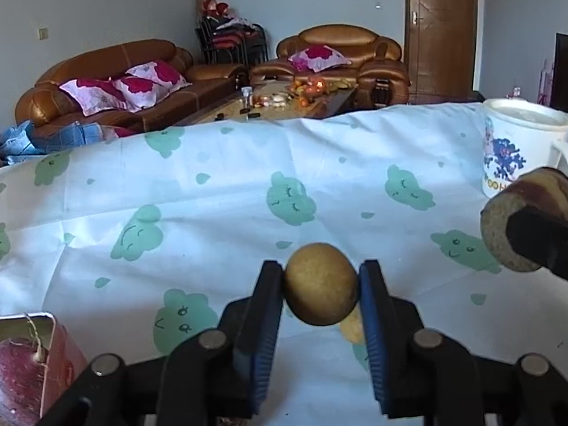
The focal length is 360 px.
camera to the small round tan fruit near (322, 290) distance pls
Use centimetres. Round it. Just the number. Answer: 11
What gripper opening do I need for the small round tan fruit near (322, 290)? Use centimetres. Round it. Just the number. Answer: 2
